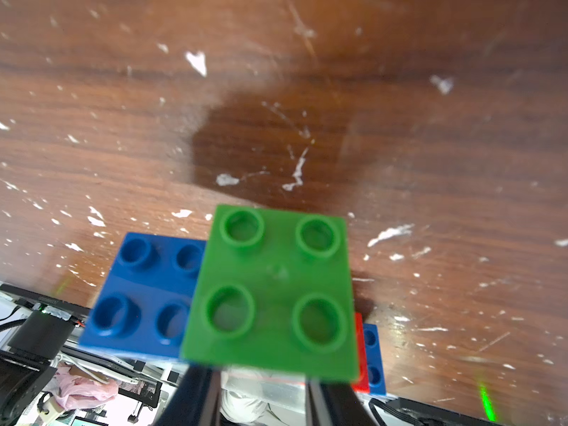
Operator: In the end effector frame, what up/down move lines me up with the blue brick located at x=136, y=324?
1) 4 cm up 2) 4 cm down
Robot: 1
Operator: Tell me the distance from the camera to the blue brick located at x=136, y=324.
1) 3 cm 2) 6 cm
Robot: 2
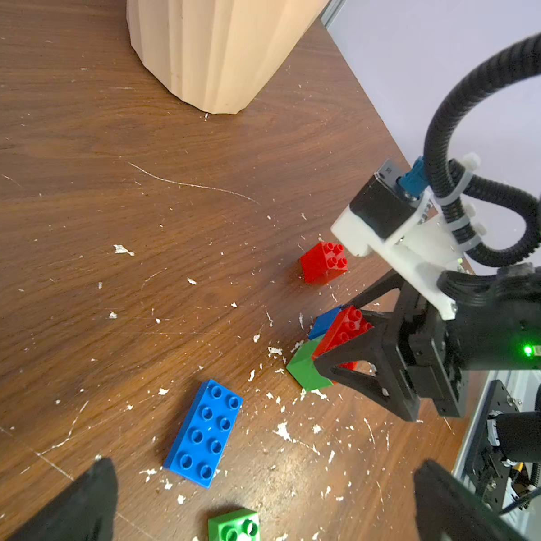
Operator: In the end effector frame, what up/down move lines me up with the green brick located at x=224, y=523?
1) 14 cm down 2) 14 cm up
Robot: 1
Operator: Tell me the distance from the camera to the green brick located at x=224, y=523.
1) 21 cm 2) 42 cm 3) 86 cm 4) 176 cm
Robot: 1
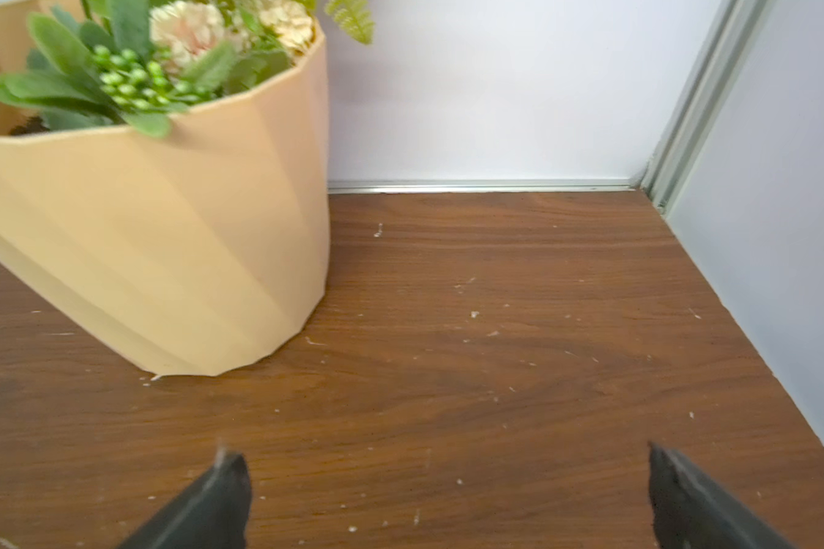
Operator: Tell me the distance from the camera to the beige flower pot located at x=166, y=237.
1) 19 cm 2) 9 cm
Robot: 1
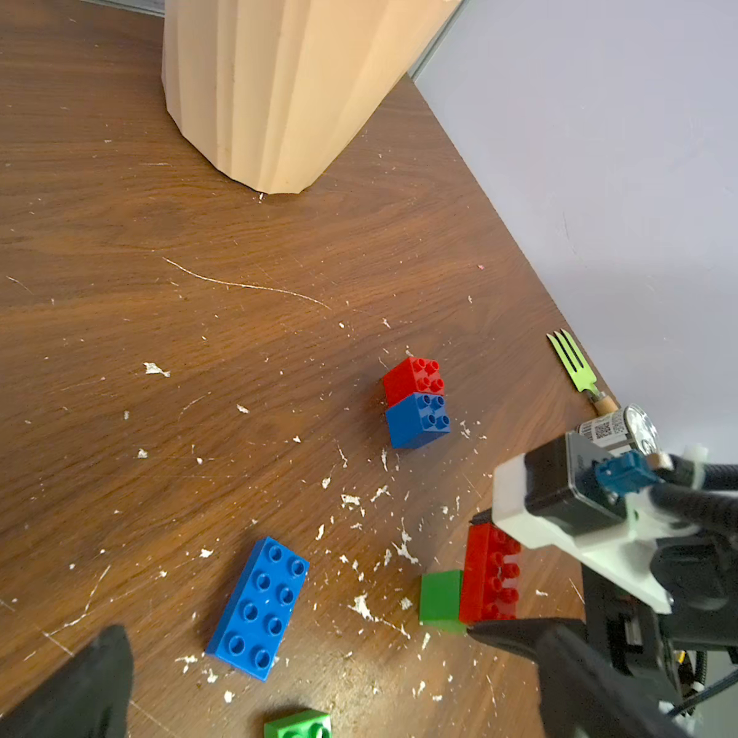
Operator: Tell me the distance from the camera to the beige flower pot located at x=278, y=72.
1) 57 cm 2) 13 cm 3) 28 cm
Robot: 3
